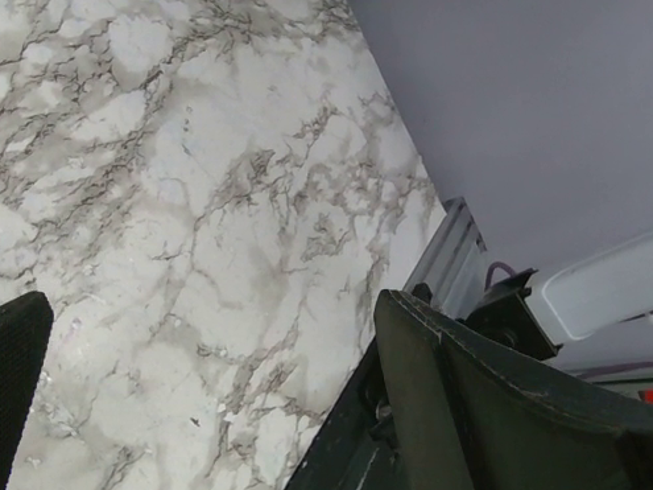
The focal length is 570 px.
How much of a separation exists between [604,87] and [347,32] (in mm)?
304

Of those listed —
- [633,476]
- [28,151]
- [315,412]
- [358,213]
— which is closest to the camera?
[633,476]

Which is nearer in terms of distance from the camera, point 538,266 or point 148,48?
point 148,48

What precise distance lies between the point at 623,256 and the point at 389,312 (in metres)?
0.398

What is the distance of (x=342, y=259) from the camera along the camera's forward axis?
564 mm

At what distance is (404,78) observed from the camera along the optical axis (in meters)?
0.788

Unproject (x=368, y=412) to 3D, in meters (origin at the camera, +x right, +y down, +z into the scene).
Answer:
(0.036, 0.152, 0.532)

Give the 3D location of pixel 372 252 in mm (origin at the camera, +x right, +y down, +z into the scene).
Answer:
(45, 8, 616)

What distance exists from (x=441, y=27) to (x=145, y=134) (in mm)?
483

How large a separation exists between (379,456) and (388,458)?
1.4 cm

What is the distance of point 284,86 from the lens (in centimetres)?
55.5

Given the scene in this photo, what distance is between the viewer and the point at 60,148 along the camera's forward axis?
0.329 m

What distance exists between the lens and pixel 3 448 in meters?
0.110

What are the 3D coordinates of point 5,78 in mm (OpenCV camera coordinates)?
(-188, -98, 309)

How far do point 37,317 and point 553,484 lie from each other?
0.113m

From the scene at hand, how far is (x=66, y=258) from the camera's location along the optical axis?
1.039 feet

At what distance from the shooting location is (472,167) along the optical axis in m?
0.817

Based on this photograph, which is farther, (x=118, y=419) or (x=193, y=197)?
(x=193, y=197)

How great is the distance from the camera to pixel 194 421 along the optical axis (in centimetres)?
36.9

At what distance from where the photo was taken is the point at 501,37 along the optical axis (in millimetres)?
723

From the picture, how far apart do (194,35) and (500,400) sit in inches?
17.41

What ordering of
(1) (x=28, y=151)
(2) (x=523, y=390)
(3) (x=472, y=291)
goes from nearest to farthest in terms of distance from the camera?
1. (2) (x=523, y=390)
2. (1) (x=28, y=151)
3. (3) (x=472, y=291)
